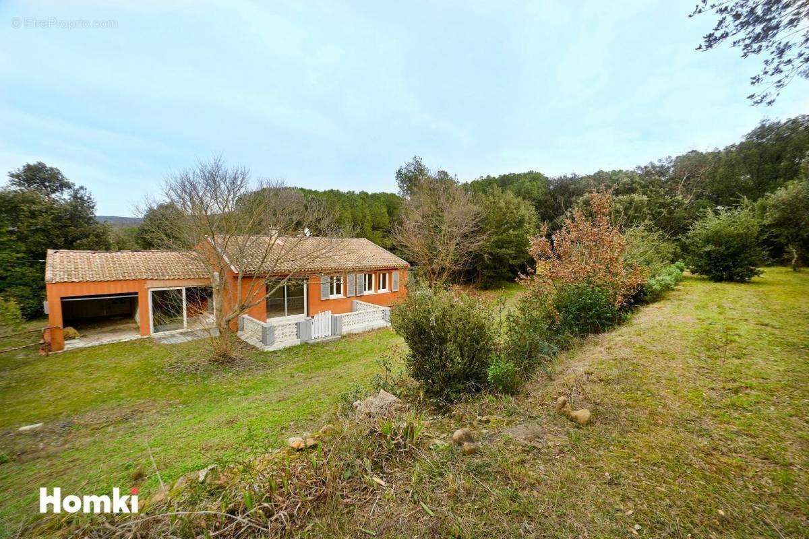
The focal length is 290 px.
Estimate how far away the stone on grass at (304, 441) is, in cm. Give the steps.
Opposite edges: (288, 445), (316, 438)
Actual size ≈ 35.1 cm
Apparent size = √((316 − 288)² + (445 − 438)²) = 29 px
Depth = focal length × actual size / apparent size = 290 × 35.1 / 29 = 351.0 cm
